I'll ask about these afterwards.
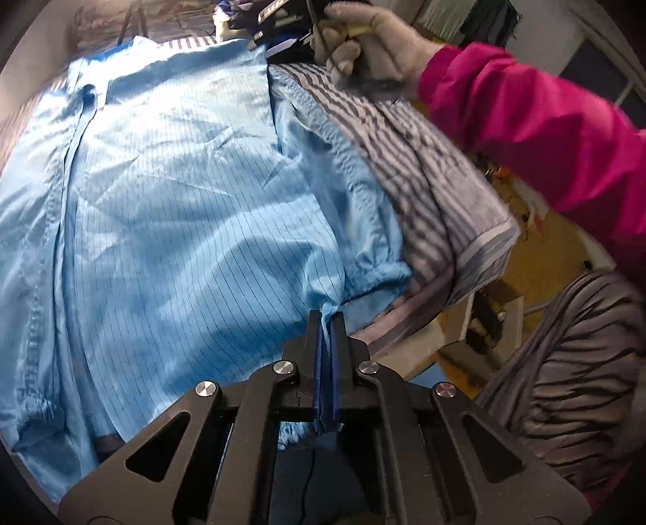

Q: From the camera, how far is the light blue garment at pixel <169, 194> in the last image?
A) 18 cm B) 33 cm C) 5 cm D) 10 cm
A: A)
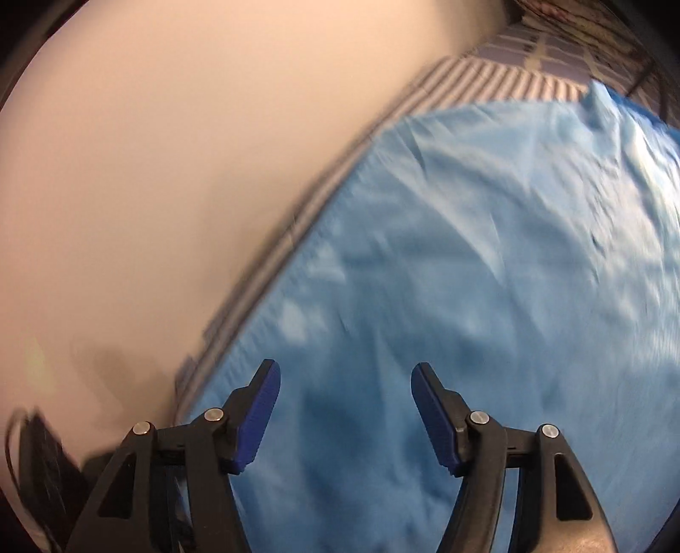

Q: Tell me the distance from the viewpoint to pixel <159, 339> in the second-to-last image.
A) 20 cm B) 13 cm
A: B)
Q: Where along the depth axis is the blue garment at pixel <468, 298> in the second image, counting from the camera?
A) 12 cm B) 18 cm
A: B)
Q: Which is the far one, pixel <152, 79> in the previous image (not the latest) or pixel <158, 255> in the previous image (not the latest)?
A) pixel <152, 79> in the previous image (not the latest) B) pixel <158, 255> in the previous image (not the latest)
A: A)
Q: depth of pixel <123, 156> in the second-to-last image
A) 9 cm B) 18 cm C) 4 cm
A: B)
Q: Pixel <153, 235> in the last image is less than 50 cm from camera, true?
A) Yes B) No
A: A)
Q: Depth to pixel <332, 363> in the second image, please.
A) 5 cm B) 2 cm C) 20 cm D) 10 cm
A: C)
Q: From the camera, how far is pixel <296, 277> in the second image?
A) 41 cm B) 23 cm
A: B)
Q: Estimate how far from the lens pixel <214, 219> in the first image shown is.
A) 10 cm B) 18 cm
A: B)
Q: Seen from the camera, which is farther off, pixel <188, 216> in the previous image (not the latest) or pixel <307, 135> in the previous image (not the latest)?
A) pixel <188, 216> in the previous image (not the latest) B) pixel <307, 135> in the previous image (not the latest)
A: B)
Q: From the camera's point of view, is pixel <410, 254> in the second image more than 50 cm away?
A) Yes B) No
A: B)
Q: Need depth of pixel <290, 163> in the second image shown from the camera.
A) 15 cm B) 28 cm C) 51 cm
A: B)
